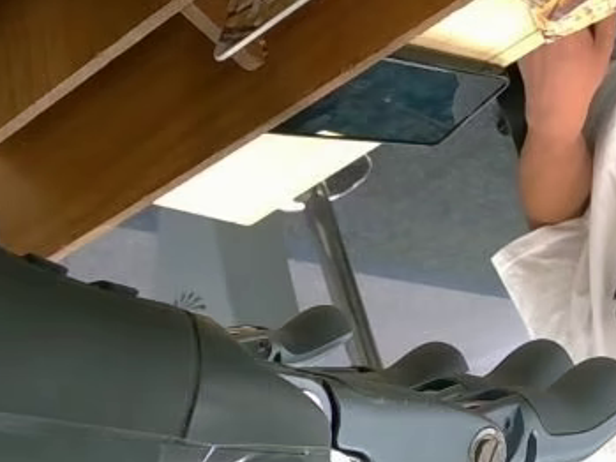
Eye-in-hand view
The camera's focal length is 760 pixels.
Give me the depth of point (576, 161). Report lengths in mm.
Approximately 777 mm.
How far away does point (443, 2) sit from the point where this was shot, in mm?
159 mm or so.
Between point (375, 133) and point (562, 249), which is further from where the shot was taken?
Point (562, 249) is the more distant one.
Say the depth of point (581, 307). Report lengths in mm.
That's 807 mm.
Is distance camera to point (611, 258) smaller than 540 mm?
No
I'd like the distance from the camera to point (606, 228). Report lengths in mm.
Maybe 776 mm.
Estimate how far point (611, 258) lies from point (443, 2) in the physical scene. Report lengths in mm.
684 mm
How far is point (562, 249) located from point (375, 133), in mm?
About 451 mm apart.
